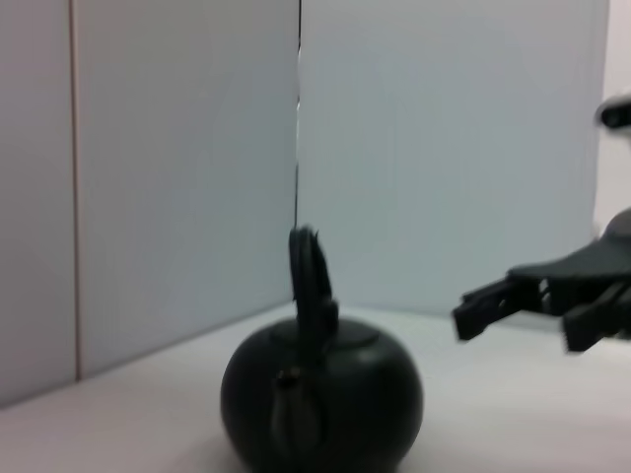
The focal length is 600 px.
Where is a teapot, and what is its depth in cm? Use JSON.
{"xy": [320, 399], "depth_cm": 34.5}
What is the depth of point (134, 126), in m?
0.59
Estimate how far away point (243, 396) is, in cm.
36.9
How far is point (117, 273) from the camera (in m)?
0.59
